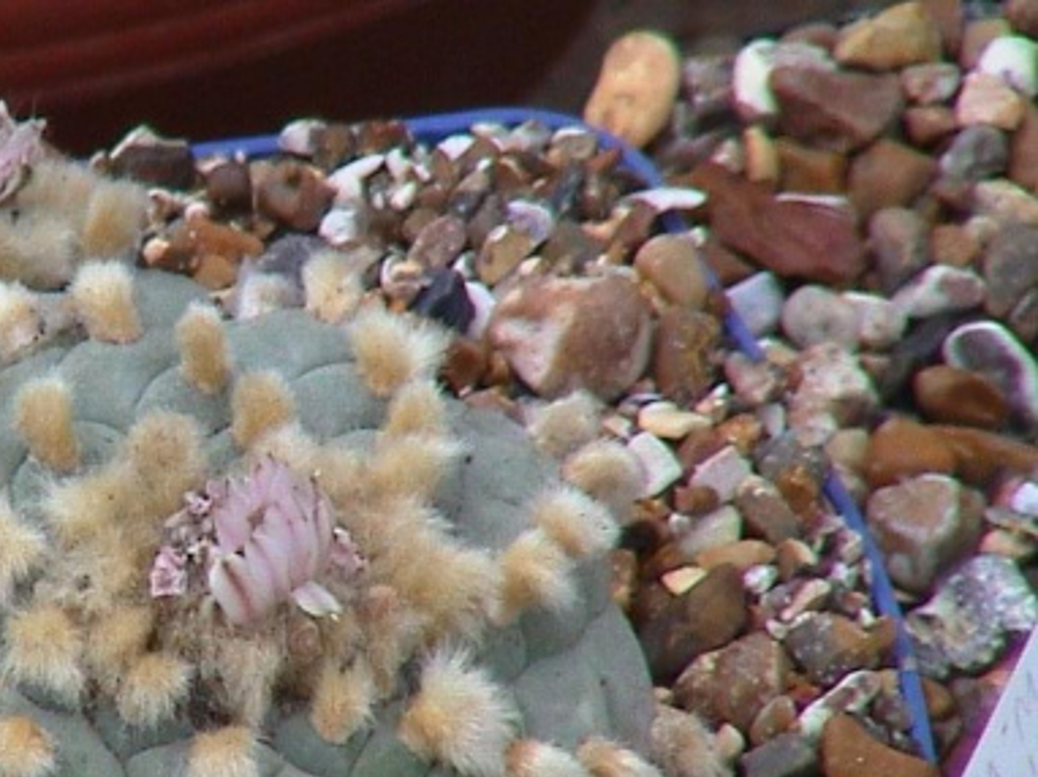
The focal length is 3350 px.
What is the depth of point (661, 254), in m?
0.377
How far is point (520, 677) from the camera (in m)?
0.309
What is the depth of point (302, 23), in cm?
42.0
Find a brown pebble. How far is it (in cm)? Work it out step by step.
Position in the image: (574, 332)
Endpoints: (490, 330), (650, 338)
Span in the image = √((650 - 490)² + (338 - 330)²) = 160 px
Real span ≈ 1.7 cm
Depth = focal length × real span / span in the image = 3350 × 1.7 / 160 = 35.6 cm
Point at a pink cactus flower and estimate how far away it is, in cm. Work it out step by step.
Position in the image: (256, 544)
Endpoints: (156, 555), (351, 541)
Span in the image = √((351 - 156)² + (555 - 541)²) = 196 px
Real span ≈ 1.7 cm
Depth = focal length × real span / span in the image = 3350 × 1.7 / 196 = 29.1 cm
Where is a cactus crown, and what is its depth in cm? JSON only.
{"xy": [169, 596], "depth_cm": 29.6}
